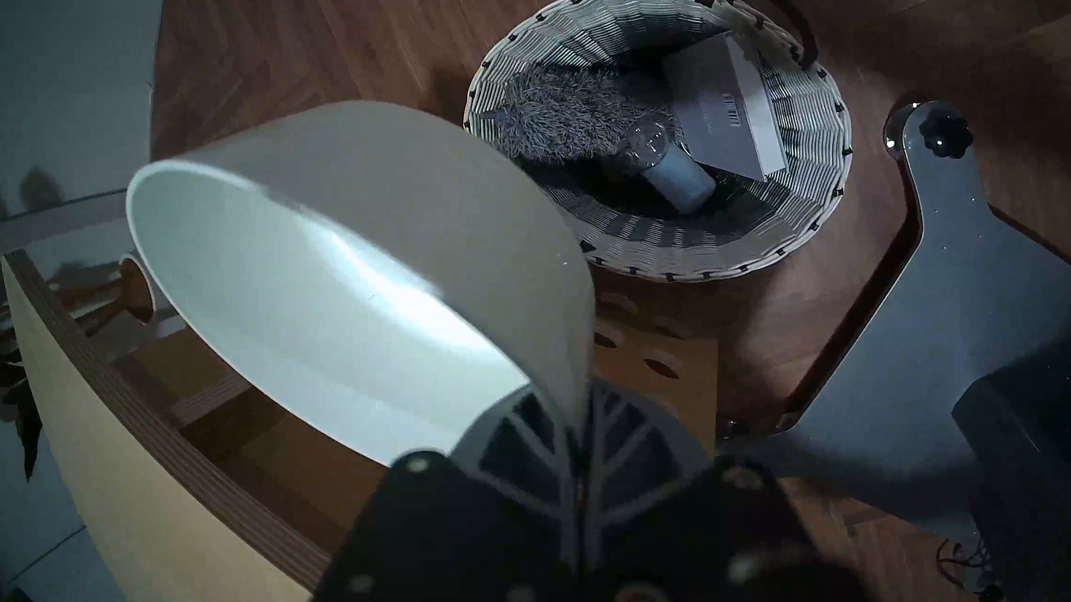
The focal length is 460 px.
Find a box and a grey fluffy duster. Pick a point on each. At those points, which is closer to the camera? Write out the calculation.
Box: at (732, 104), depth ≈ 48.8 cm
Grey fluffy duster: at (571, 111), depth ≈ 57.1 cm
Depths: 48.8 < 57.1
Closer: box
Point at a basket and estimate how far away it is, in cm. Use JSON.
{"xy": [825, 177], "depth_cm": 46.8}
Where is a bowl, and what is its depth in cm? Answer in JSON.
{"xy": [349, 266], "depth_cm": 16.4}
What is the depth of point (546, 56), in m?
0.564
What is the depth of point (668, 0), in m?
0.462
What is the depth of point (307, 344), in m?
0.159
